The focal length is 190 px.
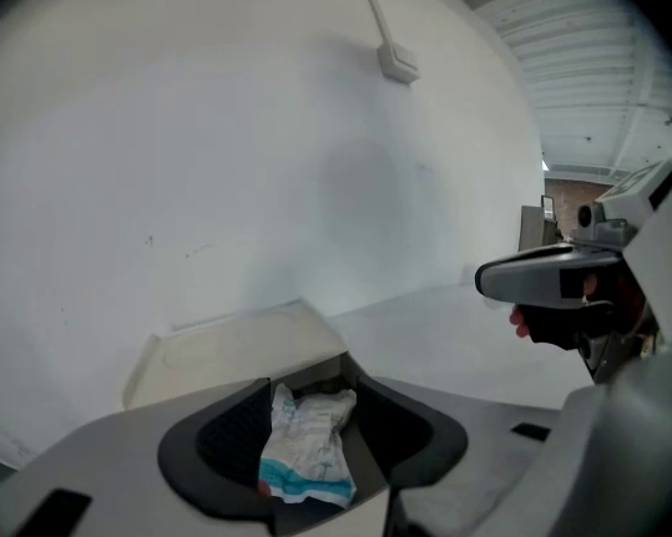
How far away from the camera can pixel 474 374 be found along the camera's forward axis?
0.730 ft

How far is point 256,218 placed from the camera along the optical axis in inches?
11.36

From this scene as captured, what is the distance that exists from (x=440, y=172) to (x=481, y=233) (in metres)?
0.327

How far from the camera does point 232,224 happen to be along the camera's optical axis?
273mm

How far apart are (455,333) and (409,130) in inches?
18.05

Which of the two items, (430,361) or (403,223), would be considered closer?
(430,361)

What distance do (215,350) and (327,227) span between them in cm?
27.2

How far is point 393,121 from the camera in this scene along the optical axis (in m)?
0.368

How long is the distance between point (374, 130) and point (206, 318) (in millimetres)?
492

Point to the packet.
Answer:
(307, 450)

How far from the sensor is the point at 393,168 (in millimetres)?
390

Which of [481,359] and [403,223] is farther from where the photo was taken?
[403,223]

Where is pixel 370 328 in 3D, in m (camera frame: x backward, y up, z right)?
(-0.355, -0.116, 0.070)

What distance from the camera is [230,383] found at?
14.8 centimetres

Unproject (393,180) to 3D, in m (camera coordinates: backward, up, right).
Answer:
(-0.395, 0.195, 0.127)

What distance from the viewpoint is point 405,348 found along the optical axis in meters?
0.295

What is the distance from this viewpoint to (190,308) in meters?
0.260

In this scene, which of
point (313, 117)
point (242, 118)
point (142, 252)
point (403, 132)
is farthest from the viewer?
point (403, 132)
